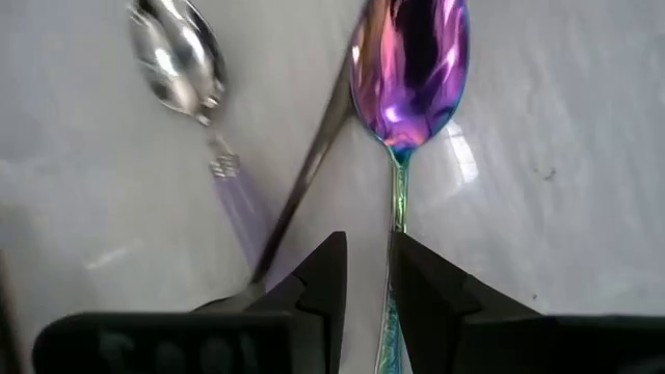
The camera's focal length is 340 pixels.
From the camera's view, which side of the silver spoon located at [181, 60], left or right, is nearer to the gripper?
right
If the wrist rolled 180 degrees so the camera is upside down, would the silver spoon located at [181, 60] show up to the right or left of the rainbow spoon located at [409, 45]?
right
